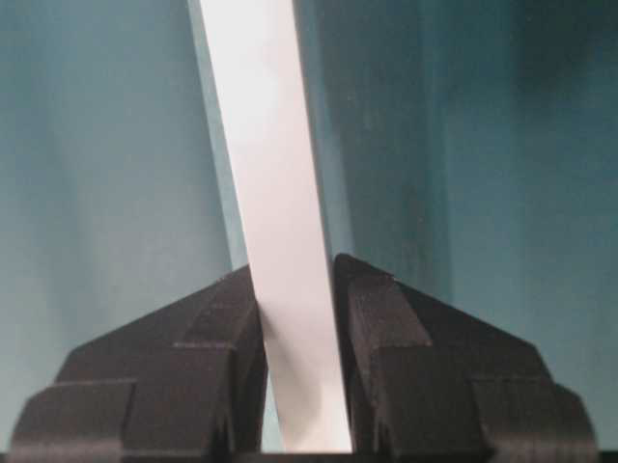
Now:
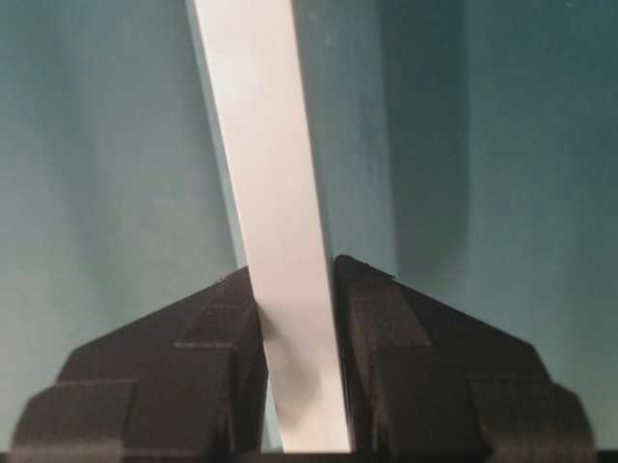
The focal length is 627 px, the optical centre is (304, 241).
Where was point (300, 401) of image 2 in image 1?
moved
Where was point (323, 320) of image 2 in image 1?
moved
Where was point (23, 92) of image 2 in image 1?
[17, 191]
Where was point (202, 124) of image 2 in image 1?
[219, 231]
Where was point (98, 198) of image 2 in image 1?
[96, 309]
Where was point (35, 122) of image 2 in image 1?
[29, 225]
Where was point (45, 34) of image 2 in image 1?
[46, 128]
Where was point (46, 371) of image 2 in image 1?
out of view
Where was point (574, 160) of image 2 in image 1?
out of view
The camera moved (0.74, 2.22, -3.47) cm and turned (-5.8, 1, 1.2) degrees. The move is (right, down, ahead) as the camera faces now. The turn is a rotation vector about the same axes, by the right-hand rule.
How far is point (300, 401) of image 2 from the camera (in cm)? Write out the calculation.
Same point in image 1: it moved, so can't triangulate
Depth ≈ 12.7 cm
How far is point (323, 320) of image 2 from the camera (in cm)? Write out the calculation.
Same point in image 1: it moved, so can't triangulate
Depth ≈ 11.8 cm
